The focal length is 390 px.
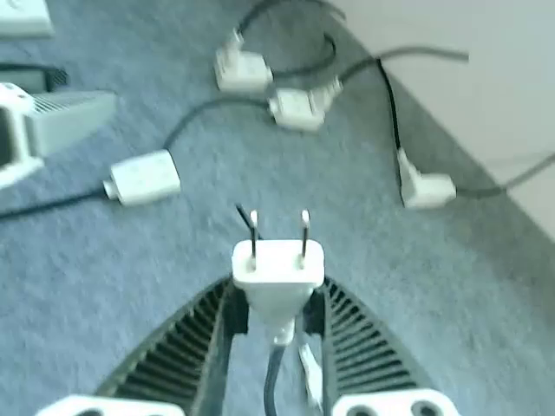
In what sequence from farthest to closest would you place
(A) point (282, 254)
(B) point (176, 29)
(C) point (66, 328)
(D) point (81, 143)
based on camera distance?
(B) point (176, 29) > (D) point (81, 143) > (C) point (66, 328) > (A) point (282, 254)

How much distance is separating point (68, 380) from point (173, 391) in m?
0.238

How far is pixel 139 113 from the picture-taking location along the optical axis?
1.142ft

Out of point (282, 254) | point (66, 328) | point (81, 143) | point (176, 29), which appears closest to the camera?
point (282, 254)

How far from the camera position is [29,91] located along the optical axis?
0.793 feet

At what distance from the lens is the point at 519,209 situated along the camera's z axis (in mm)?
480

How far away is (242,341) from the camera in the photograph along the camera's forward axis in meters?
0.313

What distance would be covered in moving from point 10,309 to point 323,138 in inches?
12.03

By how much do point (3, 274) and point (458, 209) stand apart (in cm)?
43.1

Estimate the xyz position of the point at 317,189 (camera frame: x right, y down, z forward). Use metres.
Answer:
(0.030, -0.019, 0.388)

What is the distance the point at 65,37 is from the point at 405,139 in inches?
14.01

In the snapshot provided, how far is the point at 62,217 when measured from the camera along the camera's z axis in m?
0.299

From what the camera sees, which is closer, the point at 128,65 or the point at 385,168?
the point at 128,65

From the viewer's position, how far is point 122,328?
28.8cm

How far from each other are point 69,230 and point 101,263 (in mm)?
35

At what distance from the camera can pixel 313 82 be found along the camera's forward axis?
0.430 metres

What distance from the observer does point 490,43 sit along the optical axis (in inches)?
15.31

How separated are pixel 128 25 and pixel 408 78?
1.022 ft

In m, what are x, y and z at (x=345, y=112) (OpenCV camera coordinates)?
(0.064, -0.107, 0.433)

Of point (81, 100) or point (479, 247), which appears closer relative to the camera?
point (81, 100)

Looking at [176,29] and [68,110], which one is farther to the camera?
[176,29]

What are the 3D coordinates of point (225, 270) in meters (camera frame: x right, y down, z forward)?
(-0.052, 0.053, 0.328)

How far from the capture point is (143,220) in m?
0.319
